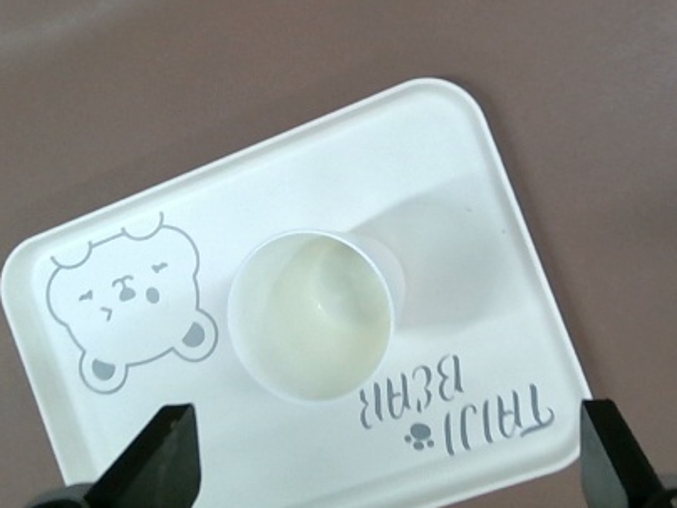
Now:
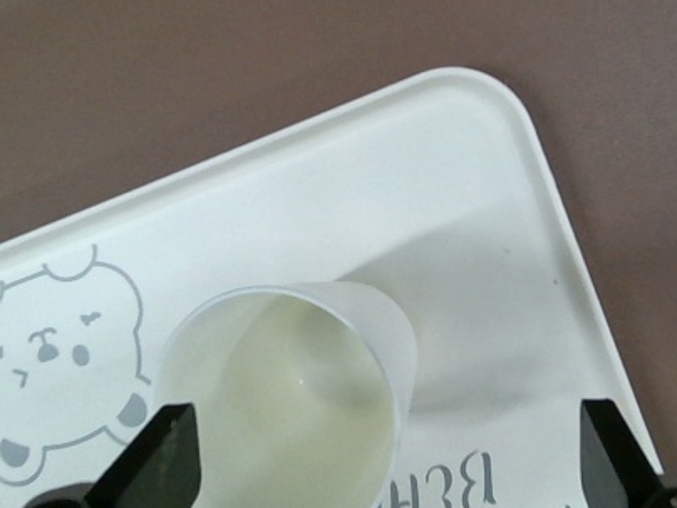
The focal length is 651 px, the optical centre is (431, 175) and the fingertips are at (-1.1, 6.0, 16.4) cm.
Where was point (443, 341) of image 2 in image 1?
[423, 275]
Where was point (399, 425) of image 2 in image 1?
[392, 334]
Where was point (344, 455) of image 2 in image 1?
[354, 351]
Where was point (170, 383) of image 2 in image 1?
[225, 312]
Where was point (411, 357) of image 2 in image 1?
[400, 288]
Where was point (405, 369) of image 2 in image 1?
[397, 295]
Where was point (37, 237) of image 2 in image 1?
[117, 208]
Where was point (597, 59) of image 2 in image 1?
[531, 70]
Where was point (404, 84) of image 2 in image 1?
[392, 91]
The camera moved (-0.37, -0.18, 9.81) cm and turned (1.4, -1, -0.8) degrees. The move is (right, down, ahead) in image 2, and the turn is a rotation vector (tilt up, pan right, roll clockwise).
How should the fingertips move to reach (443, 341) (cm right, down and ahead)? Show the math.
Same point in image 1: (423, 275)
Lens distortion: small
Without the rotation = (423, 275) rotated by (-1.4, 1, 0.8) degrees = (433, 291)
Parallax in y = 291 - 341 = -50 px
Pixels from centre = 291 - 175 = 116 px
Depth = (focal length * move down - pixels from centre * move ahead) / parallax = (651 * (-0.18) - 116 * 9.81) / (-50) = (-117.18 - 1137.96) / (-50) = -1255.14 / (-50) = 25.1 cm
Right of the camera = (x - centre x) * depth / focal length = (443 - 431) * 25.1 / 651 = 0.5 cm
Down from the camera = (y - centre y) * depth / focal length = (341 - 175) * 25.1 / 651 = 6.4 cm
From the fingertips = (right, down, depth) - fingertips = (0.5, 6.4, 25.1) - (-1.1, 6.0, 16.4) = (1.6, 0.4, 8.7) cm
Is that point where the fingertips would close? no
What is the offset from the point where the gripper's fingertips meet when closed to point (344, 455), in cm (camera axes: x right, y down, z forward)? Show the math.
Same point in image 1: (354, 351)
Lens distortion: small
Without the rotation = (354, 351) rotated by (-1.4, 1, 0.8) degrees = (362, 367)
Parallax in y = 367 - 455 = -88 px
Pixels from centre = 367 - 175 = 192 px
Depth = (focal length * move down - pixels from centre * move ahead) / parallax = (651 * (-0.18) - 192 * 9.81) / (-88) = (-117.18 - 1883.52) / (-88) = -2000.7 / (-88) = 22.7 cm
Right of the camera = (x - centre x) * depth / focal length = (344 - 431) * 22.7 / 651 = -3.0 cm
Down from the camera = (y - centre y) * depth / focal length = (455 - 175) * 22.7 / 651 = 9.8 cm
From the fingertips = (right, down, depth) - fingertips = (-3.0, 9.8, 22.7) - (-1.1, 6.0, 16.4) = (-1.9, 3.8, 6.3) cm
Is that point where the fingertips would close? no
